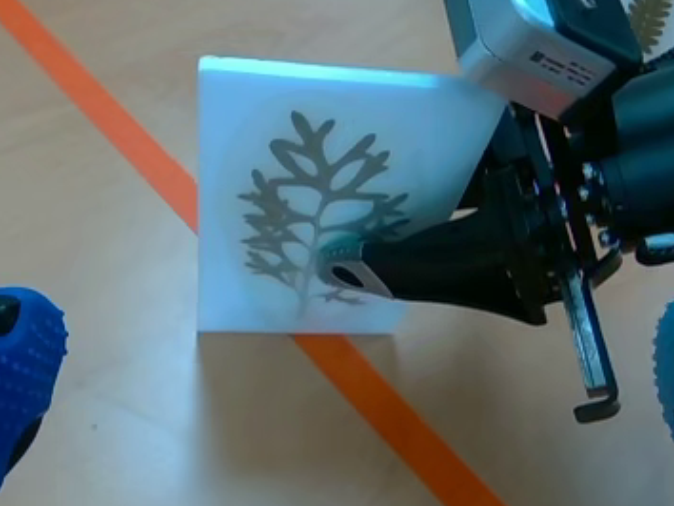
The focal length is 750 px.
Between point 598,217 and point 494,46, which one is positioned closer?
point 494,46

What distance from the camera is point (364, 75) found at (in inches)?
8.76

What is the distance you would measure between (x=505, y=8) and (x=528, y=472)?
0.191 meters

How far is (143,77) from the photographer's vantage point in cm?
42.9

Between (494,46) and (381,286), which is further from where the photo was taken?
(381,286)

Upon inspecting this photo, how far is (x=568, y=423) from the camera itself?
324mm

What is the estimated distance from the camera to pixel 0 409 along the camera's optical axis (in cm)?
9.4

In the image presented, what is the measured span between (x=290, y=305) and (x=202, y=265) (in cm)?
4.5

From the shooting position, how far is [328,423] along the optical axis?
30.9cm

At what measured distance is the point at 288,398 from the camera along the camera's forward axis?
12.37 inches

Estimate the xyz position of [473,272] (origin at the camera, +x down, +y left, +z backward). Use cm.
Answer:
(0.7, -4.5, -25.2)

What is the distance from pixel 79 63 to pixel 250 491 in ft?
0.895

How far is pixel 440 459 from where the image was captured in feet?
1.001

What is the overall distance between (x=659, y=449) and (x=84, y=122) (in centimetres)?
32.4

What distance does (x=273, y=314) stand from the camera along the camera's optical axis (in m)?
0.319

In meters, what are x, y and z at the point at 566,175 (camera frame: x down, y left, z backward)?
(-0.023, -0.069, -0.232)

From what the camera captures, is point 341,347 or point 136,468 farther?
point 341,347
